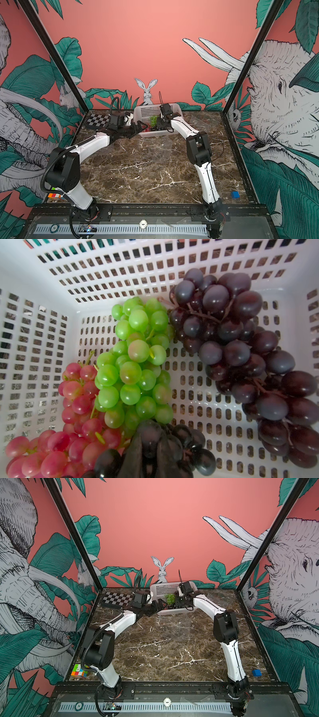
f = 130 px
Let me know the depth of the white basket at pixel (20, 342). 13.9 cm
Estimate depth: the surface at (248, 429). 14.9 cm
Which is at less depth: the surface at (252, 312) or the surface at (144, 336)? the surface at (252, 312)
